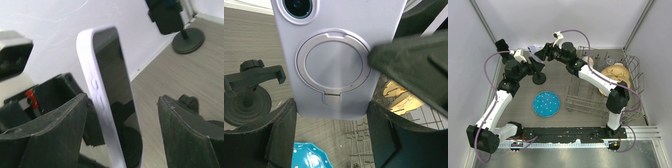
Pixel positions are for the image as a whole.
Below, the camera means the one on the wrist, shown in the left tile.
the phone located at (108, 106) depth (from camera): 13.4 centimeters.
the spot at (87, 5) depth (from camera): 54.7 centimeters.
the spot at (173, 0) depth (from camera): 44.4 centimeters.
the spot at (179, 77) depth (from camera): 54.8 centimeters.
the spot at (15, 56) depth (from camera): 17.8 centimeters.
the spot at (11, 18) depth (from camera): 49.3 centimeters.
